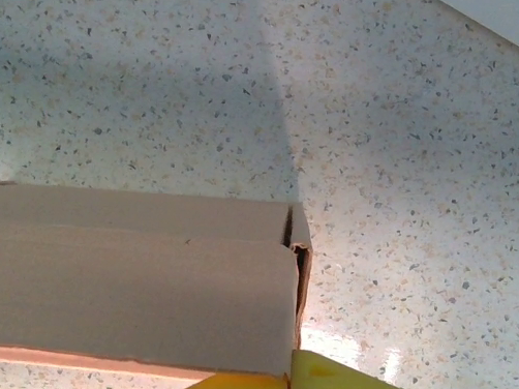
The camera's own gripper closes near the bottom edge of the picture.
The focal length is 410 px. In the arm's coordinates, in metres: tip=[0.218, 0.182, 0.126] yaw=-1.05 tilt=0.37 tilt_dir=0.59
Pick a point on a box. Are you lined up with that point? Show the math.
Box: pixel (119, 280)
Going straight down, the gripper lands at: (295, 268)
Offset right in the image ≈ -0.039 m
Offset up in the image ≈ 0.021 m (measured parallel to the ground, though from here the point appears below the landing spot)
Image right, in the arm's axes = (cos(yaw), sin(yaw)) = (cos(-1.05), sin(-1.05)) = (0.498, -0.867)
Image up, in the arm's axes = (-sin(yaw), cos(yaw)) = (0.867, 0.498)
Move = offset right × image right + offset up × image up = -0.039 × (0.498, -0.867) + 0.021 × (0.867, 0.498) = (-0.001, 0.044) m
Goal = tip + move = (0.218, 0.182) + (-0.001, 0.044) = (0.217, 0.226) m
Distance to move = √((-0.001)² + 0.044²) = 0.044 m
Lined up (within 0.02 m)? 0.044 ≥ 0.02, so no
